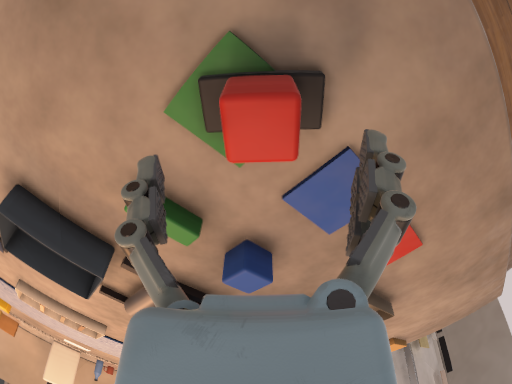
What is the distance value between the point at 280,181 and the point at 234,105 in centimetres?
13.1

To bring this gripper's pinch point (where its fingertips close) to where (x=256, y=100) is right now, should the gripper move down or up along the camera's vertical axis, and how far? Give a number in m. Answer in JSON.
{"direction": "up", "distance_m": 0.036}

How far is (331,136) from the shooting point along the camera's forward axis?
224 mm

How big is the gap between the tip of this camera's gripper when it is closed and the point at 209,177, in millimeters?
124

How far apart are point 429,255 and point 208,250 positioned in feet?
1.245

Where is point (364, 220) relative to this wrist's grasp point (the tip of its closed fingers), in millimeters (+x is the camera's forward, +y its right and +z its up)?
(-46, 45, -29)

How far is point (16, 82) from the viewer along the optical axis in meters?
0.168

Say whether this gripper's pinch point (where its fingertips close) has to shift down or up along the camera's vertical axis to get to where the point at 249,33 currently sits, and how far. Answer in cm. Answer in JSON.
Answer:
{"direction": "up", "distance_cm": 10.4}

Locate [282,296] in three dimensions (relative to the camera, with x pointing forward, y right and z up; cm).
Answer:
(6.1, 0.7, -2.7)

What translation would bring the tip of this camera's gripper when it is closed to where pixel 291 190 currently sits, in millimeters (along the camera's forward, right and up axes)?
(119, 36, -16)

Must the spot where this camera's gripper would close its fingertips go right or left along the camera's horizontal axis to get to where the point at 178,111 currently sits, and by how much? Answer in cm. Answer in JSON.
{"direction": "left", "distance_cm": 6.9}

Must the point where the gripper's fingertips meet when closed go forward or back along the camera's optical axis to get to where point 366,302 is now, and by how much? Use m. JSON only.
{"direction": "back", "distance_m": 0.089}

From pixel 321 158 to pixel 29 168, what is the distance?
380mm

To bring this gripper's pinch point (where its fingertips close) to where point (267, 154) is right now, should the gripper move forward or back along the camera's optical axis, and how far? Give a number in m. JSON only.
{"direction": "forward", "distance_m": 0.019}

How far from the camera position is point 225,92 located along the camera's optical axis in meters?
0.144

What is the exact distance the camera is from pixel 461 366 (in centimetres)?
202.2

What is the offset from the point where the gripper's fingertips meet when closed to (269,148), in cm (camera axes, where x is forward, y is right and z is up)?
(1.6, 0.7, 1.1)

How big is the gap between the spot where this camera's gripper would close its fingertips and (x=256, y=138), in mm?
20

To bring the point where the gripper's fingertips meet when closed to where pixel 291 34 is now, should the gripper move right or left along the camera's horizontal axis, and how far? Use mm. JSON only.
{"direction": "right", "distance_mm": 26}

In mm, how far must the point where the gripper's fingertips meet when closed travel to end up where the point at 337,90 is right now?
109
